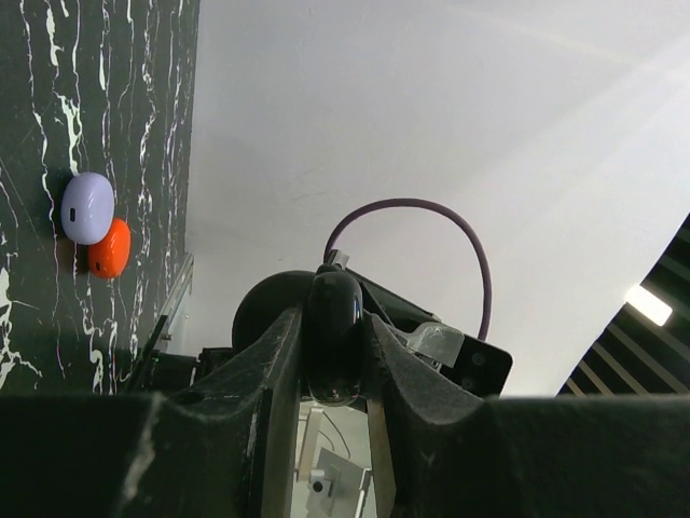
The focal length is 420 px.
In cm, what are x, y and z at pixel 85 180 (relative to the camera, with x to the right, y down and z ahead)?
(-16.4, -5.3, 27.3)

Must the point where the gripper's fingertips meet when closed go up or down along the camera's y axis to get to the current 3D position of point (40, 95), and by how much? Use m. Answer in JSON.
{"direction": "up", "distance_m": 0.110}

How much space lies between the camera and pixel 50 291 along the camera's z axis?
273mm

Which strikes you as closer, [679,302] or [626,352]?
[679,302]

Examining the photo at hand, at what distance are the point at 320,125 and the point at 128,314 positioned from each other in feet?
1.408

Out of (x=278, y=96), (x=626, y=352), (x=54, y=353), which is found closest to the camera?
(x=54, y=353)

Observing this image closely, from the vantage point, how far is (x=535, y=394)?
1.054 metres

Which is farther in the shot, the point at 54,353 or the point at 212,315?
the point at 212,315

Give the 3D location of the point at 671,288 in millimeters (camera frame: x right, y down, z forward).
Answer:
(1720, 138, 2151)

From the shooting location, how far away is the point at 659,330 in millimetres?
2173

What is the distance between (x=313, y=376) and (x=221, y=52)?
64.3 centimetres

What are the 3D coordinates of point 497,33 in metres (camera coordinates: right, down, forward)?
(0.255, -0.362, 0.666)

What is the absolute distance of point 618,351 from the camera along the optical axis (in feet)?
7.654

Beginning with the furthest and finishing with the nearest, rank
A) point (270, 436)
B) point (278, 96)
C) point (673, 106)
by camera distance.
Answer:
1. point (673, 106)
2. point (278, 96)
3. point (270, 436)

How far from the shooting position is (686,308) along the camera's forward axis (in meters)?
2.069

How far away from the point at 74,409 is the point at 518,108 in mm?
807

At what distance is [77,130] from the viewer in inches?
10.92

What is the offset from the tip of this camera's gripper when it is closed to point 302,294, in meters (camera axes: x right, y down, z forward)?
(-0.011, -0.007, 0.006)

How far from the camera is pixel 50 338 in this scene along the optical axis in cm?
28.2

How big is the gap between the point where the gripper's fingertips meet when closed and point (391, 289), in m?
0.727

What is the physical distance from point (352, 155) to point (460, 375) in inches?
20.78

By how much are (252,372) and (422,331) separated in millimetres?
150

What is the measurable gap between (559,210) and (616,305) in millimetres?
304

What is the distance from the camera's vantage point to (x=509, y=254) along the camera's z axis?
33.41 inches

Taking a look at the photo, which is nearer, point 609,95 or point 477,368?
point 477,368

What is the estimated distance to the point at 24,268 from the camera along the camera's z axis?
0.238 m

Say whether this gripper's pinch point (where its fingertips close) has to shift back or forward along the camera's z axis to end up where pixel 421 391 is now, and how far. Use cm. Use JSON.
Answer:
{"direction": "back", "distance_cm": 7.4}
